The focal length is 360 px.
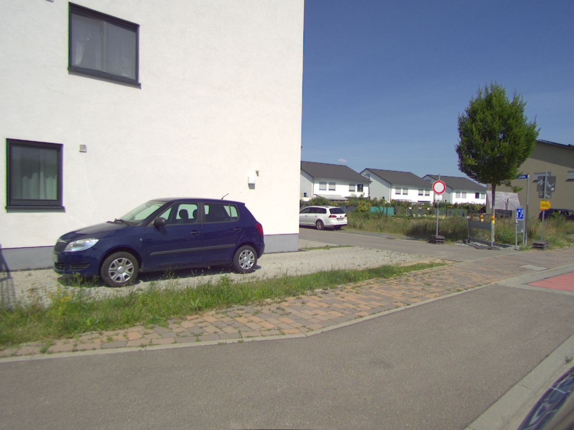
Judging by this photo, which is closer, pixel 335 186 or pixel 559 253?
pixel 559 253

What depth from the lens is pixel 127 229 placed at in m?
5.86

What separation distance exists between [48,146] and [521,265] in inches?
470

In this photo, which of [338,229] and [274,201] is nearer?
[274,201]

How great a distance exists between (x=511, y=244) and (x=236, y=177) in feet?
38.3

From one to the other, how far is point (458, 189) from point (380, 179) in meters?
21.4

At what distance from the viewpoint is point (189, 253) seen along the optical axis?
21.1 ft

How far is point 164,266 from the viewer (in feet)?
20.4

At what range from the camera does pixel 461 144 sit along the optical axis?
607 inches

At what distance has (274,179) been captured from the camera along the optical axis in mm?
10833

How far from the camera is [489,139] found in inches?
570

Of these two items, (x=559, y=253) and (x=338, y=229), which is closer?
(x=559, y=253)

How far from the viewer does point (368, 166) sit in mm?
75337

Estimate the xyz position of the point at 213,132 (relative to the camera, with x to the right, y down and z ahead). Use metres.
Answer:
(-1.97, -2.12, 9.44)

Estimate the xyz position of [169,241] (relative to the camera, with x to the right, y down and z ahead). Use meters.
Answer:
(-2.06, 0.44, 6.19)

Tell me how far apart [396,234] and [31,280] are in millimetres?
16651

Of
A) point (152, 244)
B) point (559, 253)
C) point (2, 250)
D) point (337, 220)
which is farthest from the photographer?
point (337, 220)

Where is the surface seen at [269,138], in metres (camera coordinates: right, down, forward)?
(-0.54, -2.21, 10.63)

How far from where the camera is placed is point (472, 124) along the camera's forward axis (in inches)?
589

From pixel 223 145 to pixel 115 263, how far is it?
15.8 feet

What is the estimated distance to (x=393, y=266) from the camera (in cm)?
811

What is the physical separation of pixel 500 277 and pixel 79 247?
8.77m

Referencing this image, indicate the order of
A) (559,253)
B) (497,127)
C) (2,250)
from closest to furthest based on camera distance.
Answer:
(2,250)
(559,253)
(497,127)
